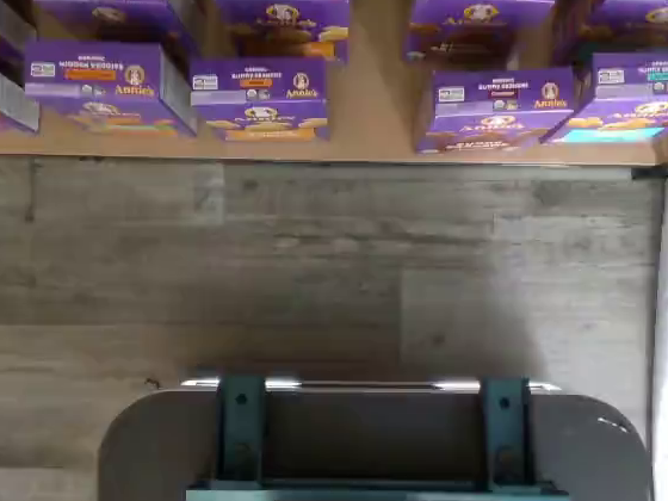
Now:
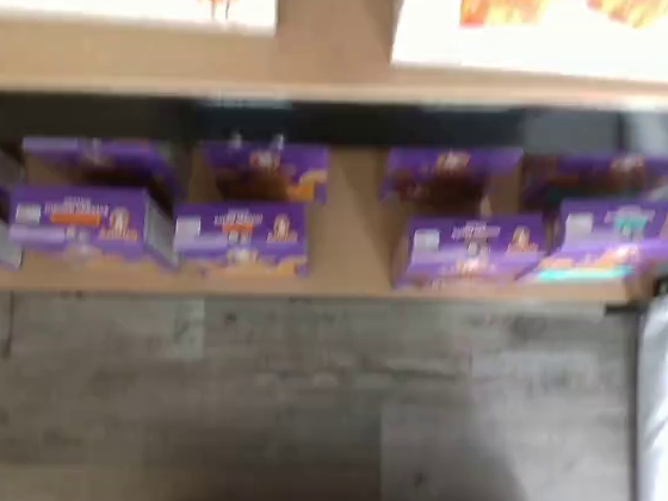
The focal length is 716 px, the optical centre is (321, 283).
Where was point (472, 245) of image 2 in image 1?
[499, 102]
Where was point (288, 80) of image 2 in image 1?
out of view
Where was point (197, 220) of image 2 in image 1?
[214, 77]
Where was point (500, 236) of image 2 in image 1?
[527, 93]
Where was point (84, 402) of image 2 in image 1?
[109, 267]
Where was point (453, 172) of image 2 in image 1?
[481, 26]
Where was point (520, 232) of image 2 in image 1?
[549, 88]
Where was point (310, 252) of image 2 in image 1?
[331, 114]
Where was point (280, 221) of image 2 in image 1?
[300, 78]
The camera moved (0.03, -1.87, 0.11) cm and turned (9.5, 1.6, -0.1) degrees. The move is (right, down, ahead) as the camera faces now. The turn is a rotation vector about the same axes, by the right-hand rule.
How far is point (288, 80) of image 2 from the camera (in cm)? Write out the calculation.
In image 1: out of view, so can't triangulate
Estimated depth ≈ 29.1 cm
